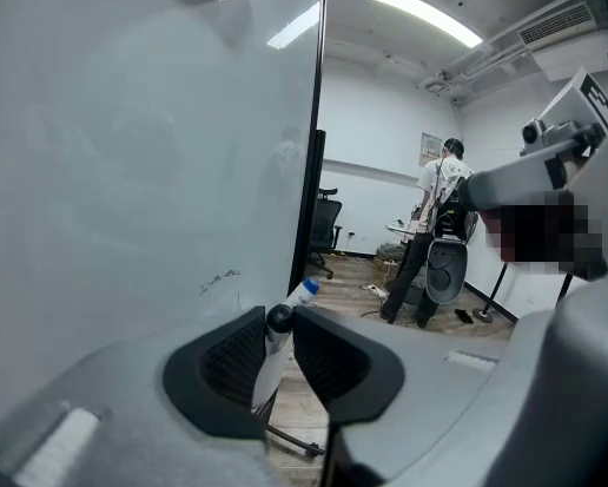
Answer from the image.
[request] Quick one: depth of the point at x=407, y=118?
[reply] ~2.30 m.
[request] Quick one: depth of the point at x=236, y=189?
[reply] ~0.13 m.
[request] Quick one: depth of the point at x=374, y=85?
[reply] ~2.09 m.
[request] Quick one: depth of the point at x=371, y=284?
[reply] ~2.32 m.
